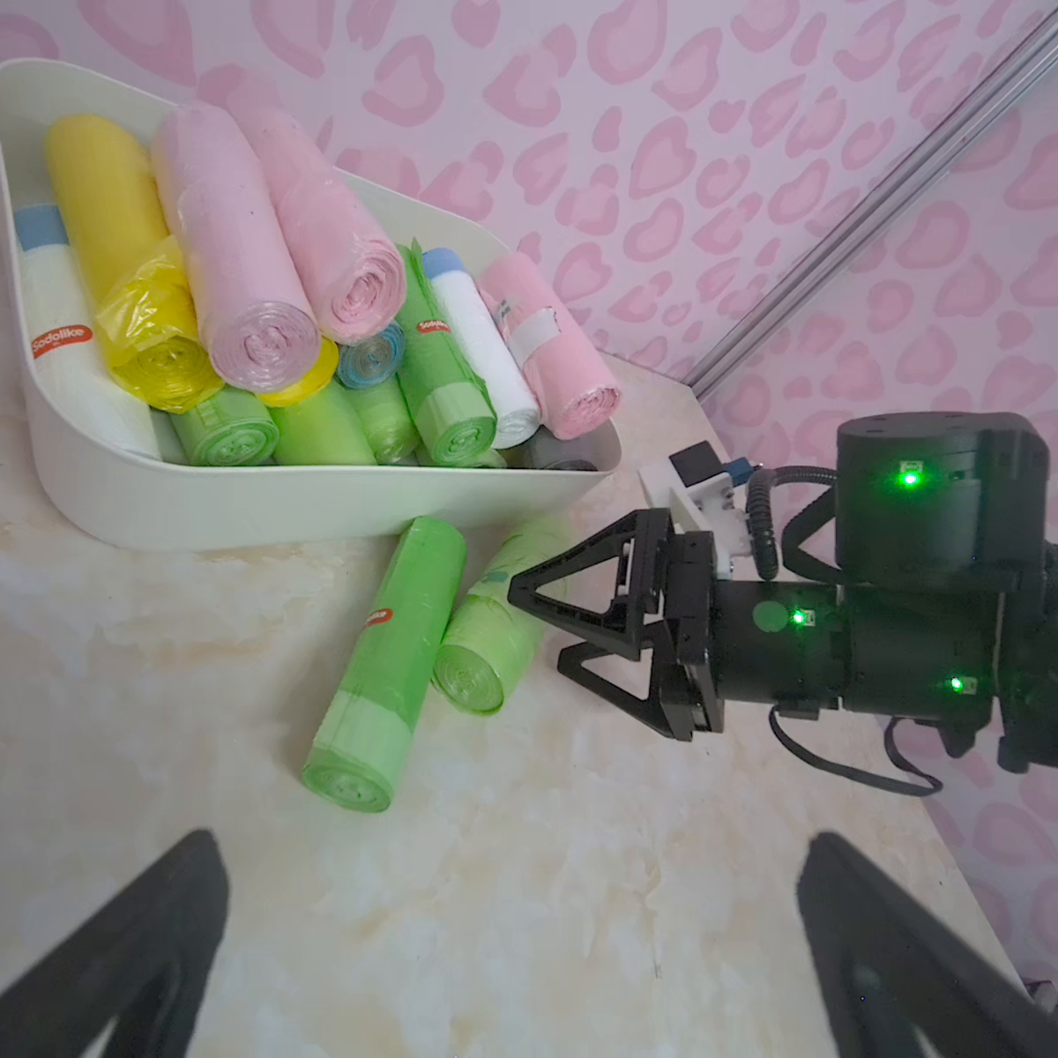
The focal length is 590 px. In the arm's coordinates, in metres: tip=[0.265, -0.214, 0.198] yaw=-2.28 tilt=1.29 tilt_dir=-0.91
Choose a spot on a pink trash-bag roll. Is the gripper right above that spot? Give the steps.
Pink trash-bag roll: at (250, 299)
Going straight down, the gripper lands at: (206, 1005)
Error right in the image ≈ -0.082 m, after correcting for the viewing angle (in raw pixels, the point is right of the landing spot)
Error up in the image ≈ 0.201 m
Image right, in the arm's axes = (cos(yaw), sin(yaw)) = (cos(-2.28), sin(-2.28)) = (-0.651, -0.759)
Image up, in the arm's axes = (-sin(yaw), cos(yaw)) = (0.759, -0.651)
Move = error right × image right + error up × image up = -0.082 × (-0.651, -0.759) + 0.201 × (0.759, -0.651) = (0.206, -0.069) m
Goal = tip + move = (0.265, -0.214) + (0.206, -0.069) = (0.471, -0.283) m
Distance to move = √(0.206² + (-0.069)²) = 0.217 m
Lined up (within 0.02 m)? 0.217 ≥ 0.02, so no
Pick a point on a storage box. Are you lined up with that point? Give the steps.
Storage box: at (133, 501)
Going straight down, the gripper lands at: (206, 1005)
Error right in the image ≈ -0.090 m
Error up in the image ≈ 0.142 m
Image right, in the arm's axes = (cos(yaw), sin(yaw)) = (cos(-2.28), sin(-2.28)) = (-0.651, -0.759)
Image up, in the arm's axes = (-sin(yaw), cos(yaw)) = (0.759, -0.651)
Move = error right × image right + error up × image up = -0.090 × (-0.651, -0.759) + 0.142 × (0.759, -0.651) = (0.166, -0.024) m
Goal = tip + move = (0.265, -0.214) + (0.166, -0.024) = (0.431, -0.238) m
Distance to move = √(0.166² + (-0.024)²) = 0.168 m
Lined up (within 0.02 m)? 0.168 ≥ 0.02, so no
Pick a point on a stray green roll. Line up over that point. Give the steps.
Stray green roll: at (362, 740)
Going straight down, the gripper lands at: (206, 1005)
Error right in the image ≈ 0.026 m
Error up in the image ≈ 0.084 m
Image right, in the arm's axes = (cos(yaw), sin(yaw)) = (cos(-2.28), sin(-2.28)) = (-0.651, -0.759)
Image up, in the arm's axes = (-sin(yaw), cos(yaw)) = (0.759, -0.651)
Move = error right × image right + error up × image up = 0.026 × (-0.651, -0.759) + 0.084 × (0.759, -0.651) = (0.047, -0.074) m
Goal = tip + move = (0.265, -0.214) + (0.047, -0.074) = (0.312, -0.288) m
Distance to move = √(0.047² + (-0.074)²) = 0.088 m
Lined up before moving (within 0.02 m)? 0.088 ≥ 0.02, so no
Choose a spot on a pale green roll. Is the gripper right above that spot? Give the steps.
Pale green roll: at (380, 402)
Going straight down, the gripper lands at: (206, 1005)
Error right in the image ≈ -0.004 m
Error up in the image ≈ 0.275 m
Image right, in the arm's axes = (cos(yaw), sin(yaw)) = (cos(-2.28), sin(-2.28)) = (-0.651, -0.759)
Image up, in the arm's axes = (-sin(yaw), cos(yaw)) = (0.759, -0.651)
Move = error right × image right + error up × image up = -0.004 × (-0.651, -0.759) + 0.275 × (0.759, -0.651) = (0.211, -0.176) m
Goal = tip + move = (0.265, -0.214) + (0.211, -0.176) = (0.476, -0.390) m
Distance to move = √(0.211² + (-0.176)²) = 0.275 m
Lined up (within 0.02 m)? 0.275 ≥ 0.02, so no
